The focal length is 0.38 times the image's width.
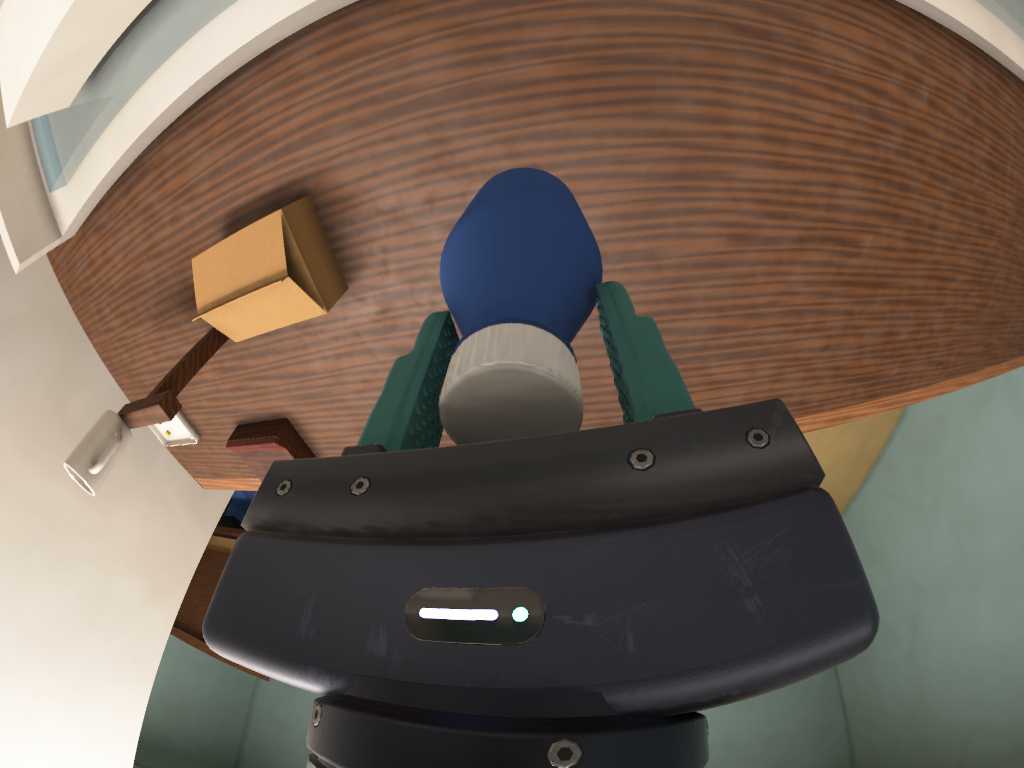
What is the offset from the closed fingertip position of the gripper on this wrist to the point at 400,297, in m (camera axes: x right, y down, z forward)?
(-0.152, -0.088, 0.337)

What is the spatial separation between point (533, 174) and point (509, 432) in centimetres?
15.1

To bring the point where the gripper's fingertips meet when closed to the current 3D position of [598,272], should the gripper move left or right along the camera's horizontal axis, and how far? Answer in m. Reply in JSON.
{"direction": "right", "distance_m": 0.028}

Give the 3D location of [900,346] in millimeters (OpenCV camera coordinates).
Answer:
(738, -71, 468)

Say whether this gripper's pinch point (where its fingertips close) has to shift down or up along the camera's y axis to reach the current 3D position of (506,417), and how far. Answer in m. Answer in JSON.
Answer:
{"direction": "down", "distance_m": 0.034}

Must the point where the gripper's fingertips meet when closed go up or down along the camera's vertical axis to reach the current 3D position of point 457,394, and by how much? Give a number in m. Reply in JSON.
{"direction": "down", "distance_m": 0.028}

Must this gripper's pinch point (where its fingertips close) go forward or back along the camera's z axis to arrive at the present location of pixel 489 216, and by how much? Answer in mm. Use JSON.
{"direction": "back", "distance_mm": 22}

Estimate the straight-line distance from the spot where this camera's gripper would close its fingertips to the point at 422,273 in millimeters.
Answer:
355

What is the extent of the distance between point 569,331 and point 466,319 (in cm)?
3.2

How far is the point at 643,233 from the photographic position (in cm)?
41.7

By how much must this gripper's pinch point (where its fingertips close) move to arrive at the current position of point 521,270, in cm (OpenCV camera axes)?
(-0.3, -0.8, -3.9)

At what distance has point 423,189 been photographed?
1.303 feet

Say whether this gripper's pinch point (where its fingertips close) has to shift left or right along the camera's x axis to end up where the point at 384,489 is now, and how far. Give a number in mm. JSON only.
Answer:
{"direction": "left", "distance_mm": 28}

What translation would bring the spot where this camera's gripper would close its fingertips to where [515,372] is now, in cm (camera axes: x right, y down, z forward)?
(-0.5, 2.4, -7.0)

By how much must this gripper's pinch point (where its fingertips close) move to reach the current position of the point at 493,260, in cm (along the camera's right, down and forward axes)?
(-1.1, -1.2, -3.4)

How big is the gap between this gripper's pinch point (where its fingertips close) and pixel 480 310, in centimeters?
4.4

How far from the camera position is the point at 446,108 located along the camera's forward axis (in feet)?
1.107

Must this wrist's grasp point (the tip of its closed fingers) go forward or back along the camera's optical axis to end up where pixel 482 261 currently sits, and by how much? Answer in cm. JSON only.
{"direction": "back", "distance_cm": 3.2}

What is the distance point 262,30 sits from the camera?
211 mm
